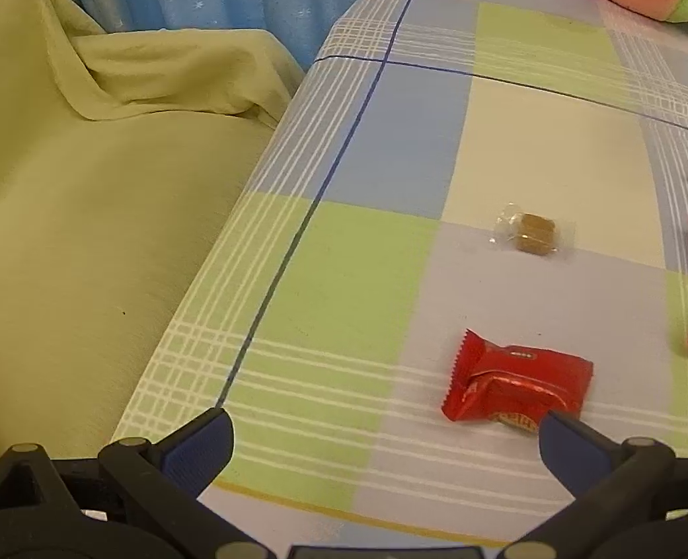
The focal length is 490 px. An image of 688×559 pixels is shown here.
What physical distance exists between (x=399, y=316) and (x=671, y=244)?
0.192m

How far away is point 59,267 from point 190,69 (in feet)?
1.487

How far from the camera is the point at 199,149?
0.892 meters

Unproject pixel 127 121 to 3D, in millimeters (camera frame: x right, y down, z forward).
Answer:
(-482, -348, 976)

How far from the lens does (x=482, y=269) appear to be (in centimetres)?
27.0

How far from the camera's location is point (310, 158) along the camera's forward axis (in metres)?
0.331

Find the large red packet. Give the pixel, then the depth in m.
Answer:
[515, 385], 0.196 m

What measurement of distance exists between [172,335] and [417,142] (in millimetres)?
208

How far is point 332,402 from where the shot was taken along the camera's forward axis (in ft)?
0.752

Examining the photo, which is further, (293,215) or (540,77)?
(540,77)

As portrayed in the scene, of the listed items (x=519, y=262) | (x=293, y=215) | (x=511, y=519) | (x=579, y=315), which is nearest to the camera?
(x=511, y=519)

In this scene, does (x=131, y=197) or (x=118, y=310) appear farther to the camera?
(x=131, y=197)

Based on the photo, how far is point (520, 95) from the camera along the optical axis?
14.52 inches

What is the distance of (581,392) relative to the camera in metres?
0.202

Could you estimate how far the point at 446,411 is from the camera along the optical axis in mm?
204

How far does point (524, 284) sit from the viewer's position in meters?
0.262

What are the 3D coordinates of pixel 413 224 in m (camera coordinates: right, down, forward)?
(0.041, -0.033, 0.291)

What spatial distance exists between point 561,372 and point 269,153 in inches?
9.57

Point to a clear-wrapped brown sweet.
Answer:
(532,230)
